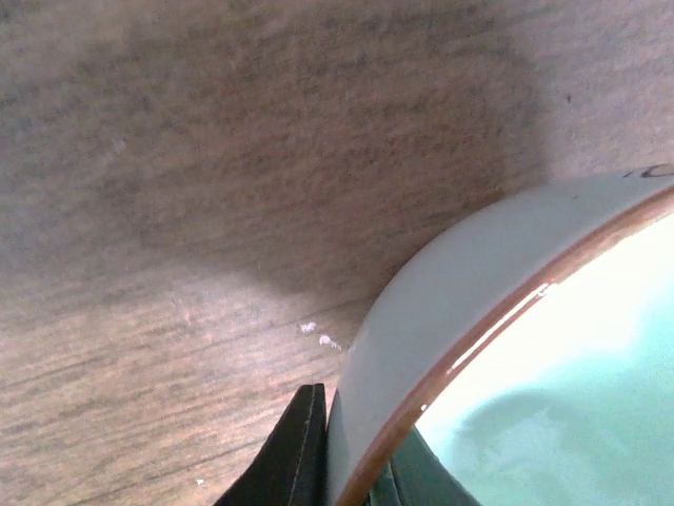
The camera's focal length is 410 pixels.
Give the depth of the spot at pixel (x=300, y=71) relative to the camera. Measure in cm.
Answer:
8.1
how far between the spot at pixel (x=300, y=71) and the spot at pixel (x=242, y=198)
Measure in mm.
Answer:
30
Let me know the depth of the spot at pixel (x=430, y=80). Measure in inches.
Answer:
3.5
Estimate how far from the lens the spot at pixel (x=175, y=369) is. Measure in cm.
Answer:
11.7
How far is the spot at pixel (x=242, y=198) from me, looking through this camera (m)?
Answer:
0.093
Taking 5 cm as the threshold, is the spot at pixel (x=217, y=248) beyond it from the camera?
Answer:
Yes.
